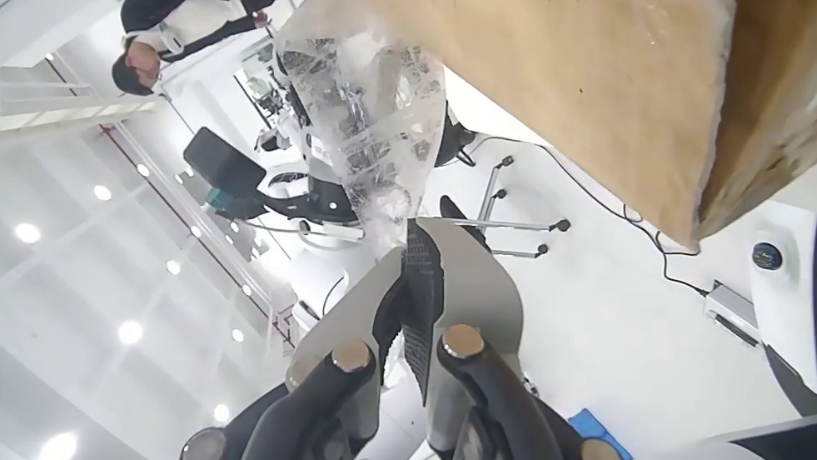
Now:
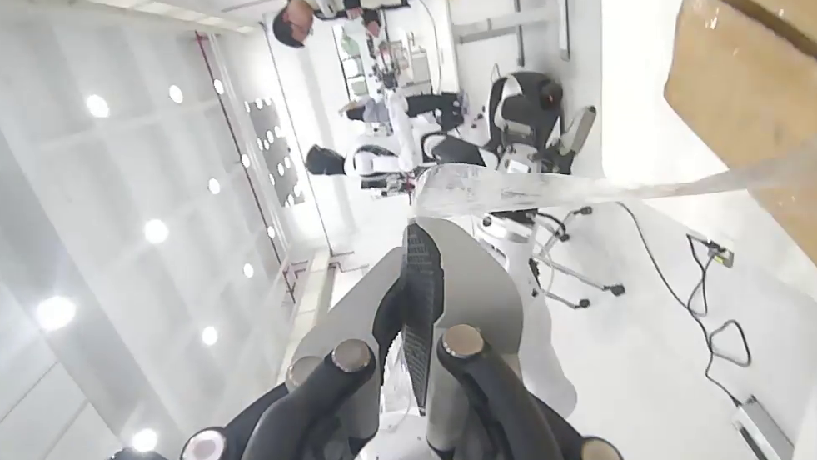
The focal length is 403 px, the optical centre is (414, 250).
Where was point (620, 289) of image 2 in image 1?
[566, 224]
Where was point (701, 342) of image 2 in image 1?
[651, 246]
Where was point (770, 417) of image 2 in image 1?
[740, 296]
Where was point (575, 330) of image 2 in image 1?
[553, 276]
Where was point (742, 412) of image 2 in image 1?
[711, 300]
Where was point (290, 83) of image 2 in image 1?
hidden
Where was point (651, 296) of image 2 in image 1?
[593, 219]
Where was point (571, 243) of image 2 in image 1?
[509, 198]
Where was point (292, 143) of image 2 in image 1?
hidden
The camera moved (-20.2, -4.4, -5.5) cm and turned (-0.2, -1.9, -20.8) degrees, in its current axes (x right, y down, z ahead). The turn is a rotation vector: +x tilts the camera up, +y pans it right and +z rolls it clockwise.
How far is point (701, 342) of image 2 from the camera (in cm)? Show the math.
In image 1: (651, 246)
Lens distortion: too large to triangulate
Depth by eye ≈ 149.6 cm
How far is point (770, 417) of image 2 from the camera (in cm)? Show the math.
In image 1: (740, 296)
Lens distortion: too large to triangulate
Depth by eye ≈ 121.2 cm
